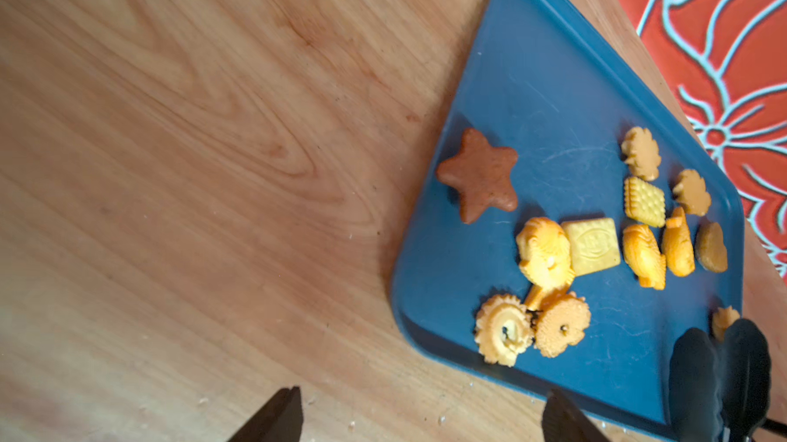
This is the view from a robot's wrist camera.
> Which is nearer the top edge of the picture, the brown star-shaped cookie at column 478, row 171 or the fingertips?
The brown star-shaped cookie at column 478, row 171 is closer to the top edge than the fingertips.
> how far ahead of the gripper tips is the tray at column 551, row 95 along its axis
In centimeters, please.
18.8 cm forward.
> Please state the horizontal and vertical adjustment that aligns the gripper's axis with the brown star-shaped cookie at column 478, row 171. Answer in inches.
Move 1.2 in to the right and 1.7 in up.
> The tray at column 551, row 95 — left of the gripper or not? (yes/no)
no
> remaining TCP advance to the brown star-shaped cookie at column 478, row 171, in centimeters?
Close to 10.5 cm.
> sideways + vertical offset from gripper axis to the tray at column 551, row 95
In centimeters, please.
Aligning the claw with the tray at column 551, row 95 in the end effector's frame takes 9.9 cm to the right and 7.7 cm up.
